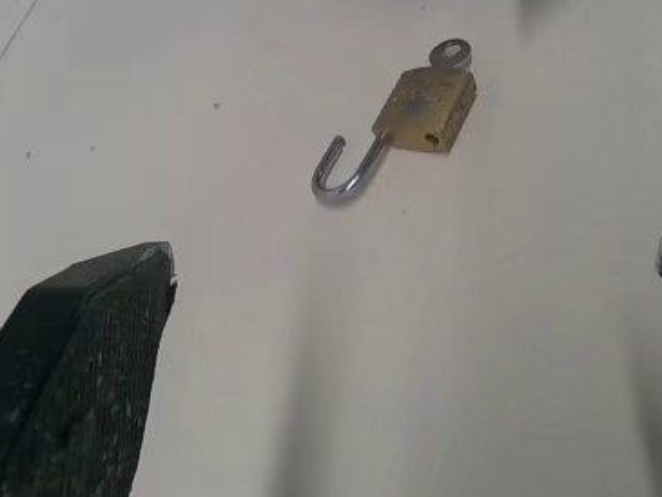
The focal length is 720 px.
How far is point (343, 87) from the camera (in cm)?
22.7
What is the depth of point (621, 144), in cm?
17.4
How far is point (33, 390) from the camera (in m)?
0.063
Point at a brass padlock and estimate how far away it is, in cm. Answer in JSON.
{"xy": [421, 116], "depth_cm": 19.6}
